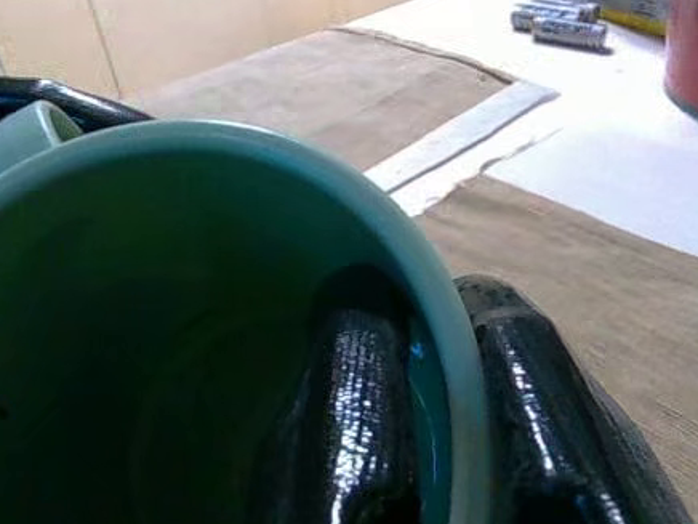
**Along the viewing direction, how far away is the surface at (610, 326)?
[A] 35 centimetres
[B] 20 centimetres**
B

**how far away is the surface at (84, 153) from the camera in this shot
[A] 7 centimetres
[B] 3 centimetres
[C] 2 centimetres**
A

**How far away does the surface at (159, 412) sit from the point where this was shot?
[A] 6 centimetres
[B] 12 centimetres**
B

**Depth to the surface at (529, 77), please.
[A] 36 centimetres
[B] 22 centimetres
[C] 8 centimetres
[D] 13 centimetres**
A

**For the log: distance between the surface at (682, 36) and the surface at (159, 412)?
[A] 54 centimetres
[B] 9 centimetres
[C] 16 centimetres
[D] 30 centimetres**
D

**Work out how far the surface at (447, 53) is from the camera's viewpoint.
[A] 11 centimetres
[B] 25 centimetres
[C] 39 centimetres
[D] 16 centimetres**
C

